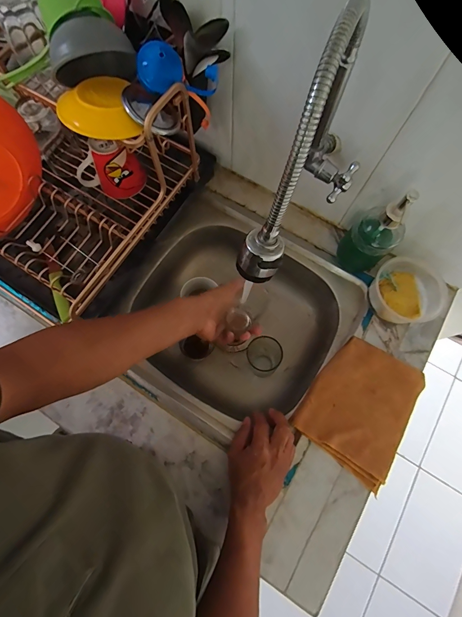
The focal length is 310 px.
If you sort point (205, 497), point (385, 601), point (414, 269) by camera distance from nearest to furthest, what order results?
point (205, 497)
point (414, 269)
point (385, 601)

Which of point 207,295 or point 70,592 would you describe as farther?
point 207,295

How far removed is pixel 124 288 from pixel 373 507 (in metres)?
1.32

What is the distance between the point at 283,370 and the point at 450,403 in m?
1.03

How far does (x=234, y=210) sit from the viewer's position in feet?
2.05

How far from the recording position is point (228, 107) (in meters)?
0.51

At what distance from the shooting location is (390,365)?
0.53 meters

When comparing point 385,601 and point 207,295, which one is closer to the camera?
point 207,295

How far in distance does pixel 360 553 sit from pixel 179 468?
1.17m

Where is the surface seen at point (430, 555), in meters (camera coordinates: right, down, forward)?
(0.722, 0.893, 1.152)

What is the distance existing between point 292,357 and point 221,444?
0.774 ft

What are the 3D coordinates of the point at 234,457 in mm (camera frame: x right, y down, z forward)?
(4, 223, 467)

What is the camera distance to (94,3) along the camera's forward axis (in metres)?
0.36

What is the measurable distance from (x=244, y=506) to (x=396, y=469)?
3.600 ft

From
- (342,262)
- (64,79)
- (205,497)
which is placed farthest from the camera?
(342,262)

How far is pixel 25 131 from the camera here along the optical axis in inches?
17.45

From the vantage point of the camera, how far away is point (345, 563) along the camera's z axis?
1252 mm

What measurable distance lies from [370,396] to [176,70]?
562 mm

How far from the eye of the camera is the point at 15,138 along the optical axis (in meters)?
0.43

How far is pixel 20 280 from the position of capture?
1.762ft

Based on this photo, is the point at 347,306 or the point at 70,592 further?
the point at 347,306

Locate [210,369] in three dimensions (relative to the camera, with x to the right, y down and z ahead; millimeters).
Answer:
(-45, 131, 658)

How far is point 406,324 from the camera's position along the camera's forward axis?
558 mm
